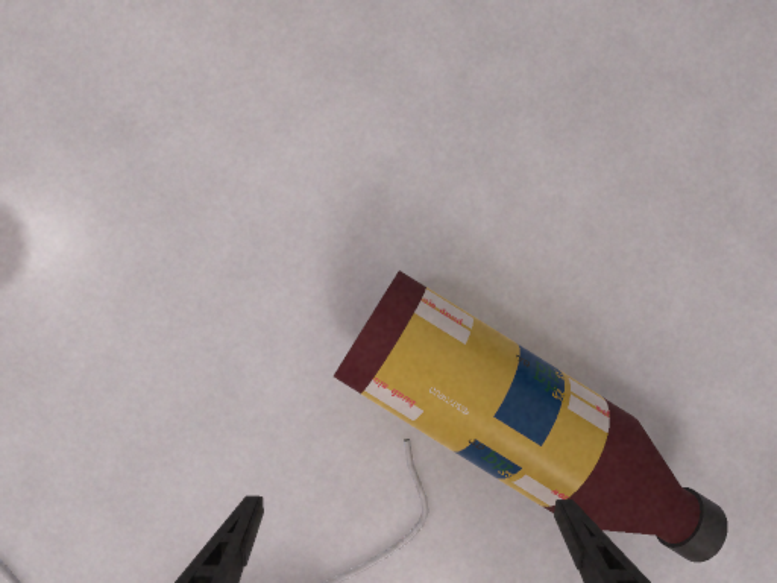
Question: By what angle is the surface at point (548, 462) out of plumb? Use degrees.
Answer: 77 deg

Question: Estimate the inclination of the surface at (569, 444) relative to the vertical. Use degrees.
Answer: 81 deg

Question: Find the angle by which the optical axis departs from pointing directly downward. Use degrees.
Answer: 1 deg

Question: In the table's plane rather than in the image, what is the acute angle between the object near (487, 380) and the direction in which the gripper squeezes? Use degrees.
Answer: 31 deg

